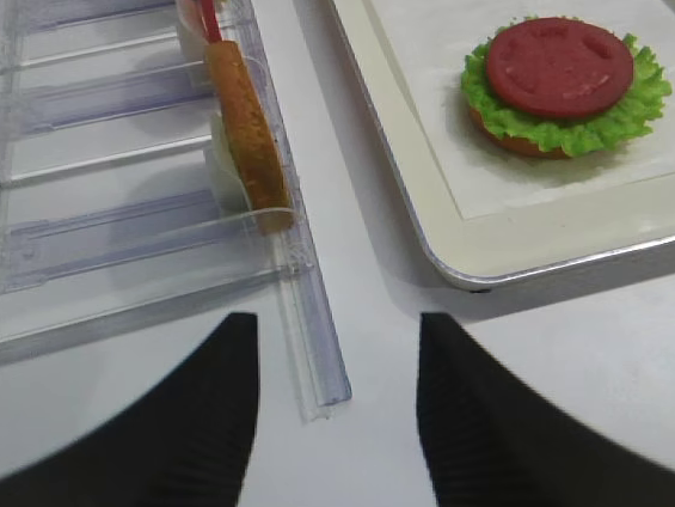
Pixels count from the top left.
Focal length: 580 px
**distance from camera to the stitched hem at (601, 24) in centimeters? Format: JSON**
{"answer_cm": null}

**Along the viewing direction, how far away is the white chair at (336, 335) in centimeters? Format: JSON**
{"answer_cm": null}

